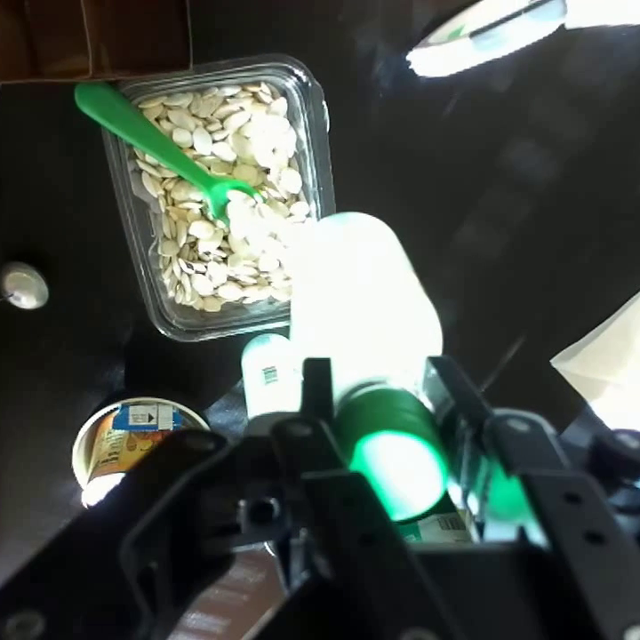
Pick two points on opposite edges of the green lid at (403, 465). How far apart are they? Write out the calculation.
True size ~ 3.0 cm
Edge pixels: (365, 392), (426, 510)
Size in pixels = sqrt((426 - 365)**2 + (510 - 392)**2) = 133 px
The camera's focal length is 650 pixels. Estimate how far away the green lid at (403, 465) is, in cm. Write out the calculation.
Depth = focal length * true size / size in pixels = 650 * 3.0 / 133 = 14.7 cm
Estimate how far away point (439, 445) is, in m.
0.14
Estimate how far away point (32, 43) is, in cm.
41.3
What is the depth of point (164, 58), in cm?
36.7
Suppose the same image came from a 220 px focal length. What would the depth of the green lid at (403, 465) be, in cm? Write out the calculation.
Depth = focal length * true size / size in pixels = 220 * 3.0 / 133 = 5.0 cm
